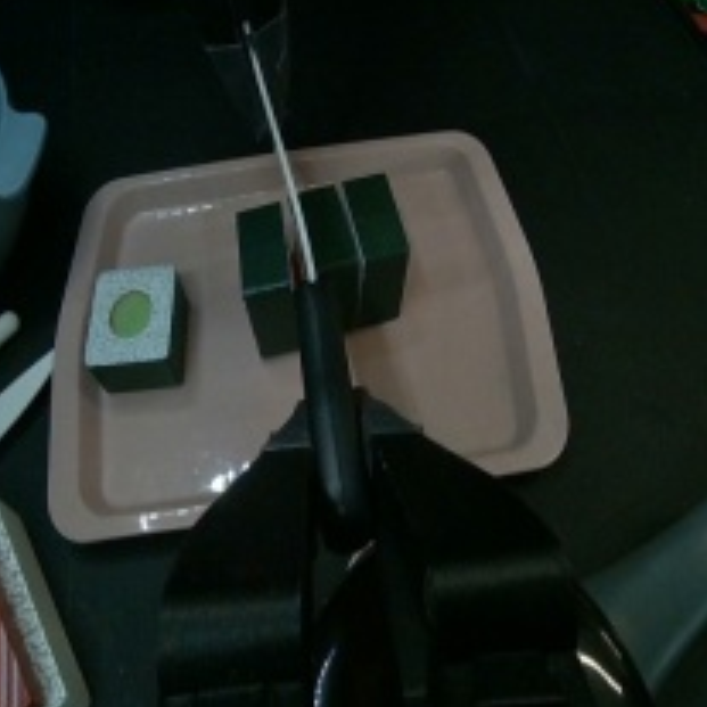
Q1. Compute the depth of the pink tray at (455, 418) in camera coordinates. (in cm)
A1. 24.1 centimeters

Q2. Camera distance of the point at (684, 380), in cm?
A2. 25.3 centimeters

Q3. Find the depth of the point at (73, 401). (in cm)
A3. 23.5 centimeters

Q4. Tell me how far into the scene the point at (100, 343) sits, measured from the camera. (in cm)
A4. 23.3 centimeters

Q5. Compared with the point at (271, 285), is the point at (411, 274) closer to the camera?
A5. no

Q6. Give the 3D distance separating the point at (271, 285) and the pink tray at (455, 418). (in cm)
A6. 9.3 centimeters

Q7. please estimate depth for the point at (695, 510)
(in cm)
A7. 21.0 centimeters

Q8. I want to know how far the point at (660, 107) is from the camera. (in cm)
A8. 32.6 centimeters

